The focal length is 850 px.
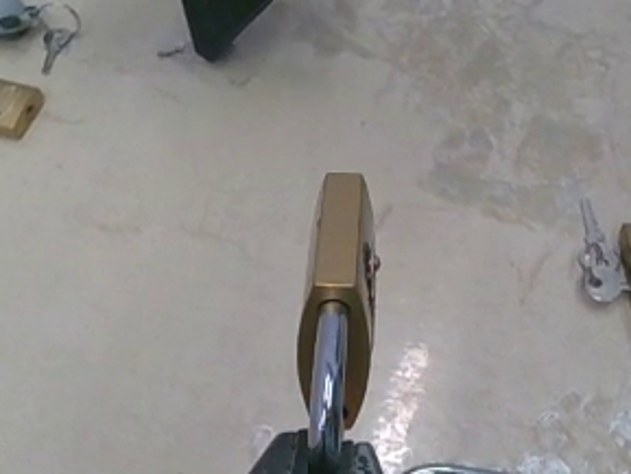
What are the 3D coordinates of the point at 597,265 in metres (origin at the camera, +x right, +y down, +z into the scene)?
(0.133, 0.013, 0.395)

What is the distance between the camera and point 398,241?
41.6 centimetres

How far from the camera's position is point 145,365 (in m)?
0.388

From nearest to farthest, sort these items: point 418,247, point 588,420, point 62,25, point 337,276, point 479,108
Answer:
point 337,276, point 588,420, point 418,247, point 479,108, point 62,25

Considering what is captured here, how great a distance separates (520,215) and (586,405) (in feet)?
0.340

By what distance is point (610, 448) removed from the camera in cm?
34.9

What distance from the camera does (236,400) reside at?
14.78 inches

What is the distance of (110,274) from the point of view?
41.7cm

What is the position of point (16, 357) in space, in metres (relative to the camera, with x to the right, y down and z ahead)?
(-0.137, 0.056, 0.396)

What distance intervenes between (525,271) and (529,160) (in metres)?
0.067

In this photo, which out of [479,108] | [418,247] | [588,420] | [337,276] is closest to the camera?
[337,276]

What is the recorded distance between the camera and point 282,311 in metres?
0.399

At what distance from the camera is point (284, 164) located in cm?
44.7

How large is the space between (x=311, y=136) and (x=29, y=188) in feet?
0.482

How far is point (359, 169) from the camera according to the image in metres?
0.442

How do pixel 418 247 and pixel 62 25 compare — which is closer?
pixel 418 247

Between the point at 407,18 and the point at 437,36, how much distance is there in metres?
0.022

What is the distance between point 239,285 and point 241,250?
0.020m

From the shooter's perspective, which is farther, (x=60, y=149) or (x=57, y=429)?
(x=60, y=149)

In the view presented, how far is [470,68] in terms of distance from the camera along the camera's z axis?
47.6 cm

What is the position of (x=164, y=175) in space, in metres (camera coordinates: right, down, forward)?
(-0.077, -0.031, 0.448)

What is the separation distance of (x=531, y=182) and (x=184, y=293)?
181 mm

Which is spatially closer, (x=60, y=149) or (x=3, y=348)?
(x=3, y=348)
